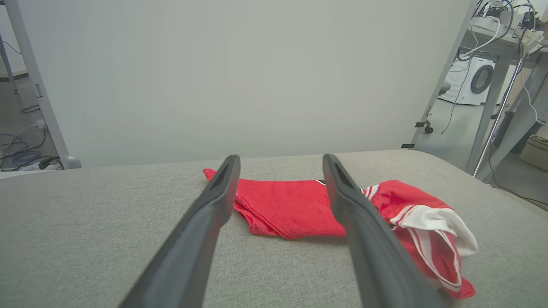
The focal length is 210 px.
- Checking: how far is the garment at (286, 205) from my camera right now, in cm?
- ~30.3 centimeters
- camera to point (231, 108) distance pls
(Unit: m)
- ~0.624 meters
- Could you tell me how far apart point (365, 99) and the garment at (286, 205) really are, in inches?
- ~21.6 inches
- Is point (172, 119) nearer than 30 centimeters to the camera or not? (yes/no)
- No
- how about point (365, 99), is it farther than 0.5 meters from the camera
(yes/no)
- Yes
